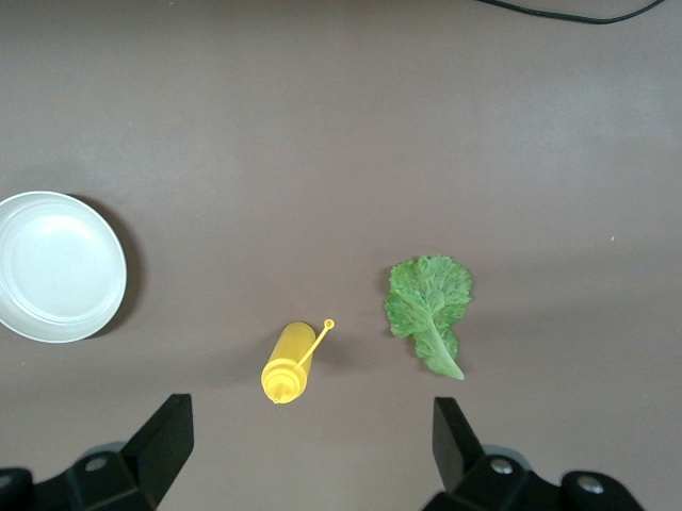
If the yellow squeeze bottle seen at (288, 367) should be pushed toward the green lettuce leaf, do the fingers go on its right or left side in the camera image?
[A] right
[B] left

B

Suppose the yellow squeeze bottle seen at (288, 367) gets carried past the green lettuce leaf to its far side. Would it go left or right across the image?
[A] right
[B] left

A

